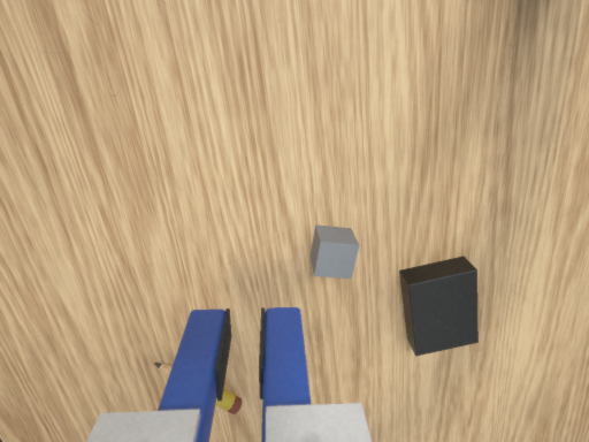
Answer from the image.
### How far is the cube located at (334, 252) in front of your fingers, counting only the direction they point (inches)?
approximately 6.7 in

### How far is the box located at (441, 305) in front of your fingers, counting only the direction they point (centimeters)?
approximately 18.0 cm

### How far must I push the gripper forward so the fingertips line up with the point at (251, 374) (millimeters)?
approximately 206 mm

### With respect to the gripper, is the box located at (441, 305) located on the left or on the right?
right

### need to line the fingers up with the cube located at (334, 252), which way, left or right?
right

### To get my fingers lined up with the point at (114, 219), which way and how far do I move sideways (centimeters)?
12.3 cm left

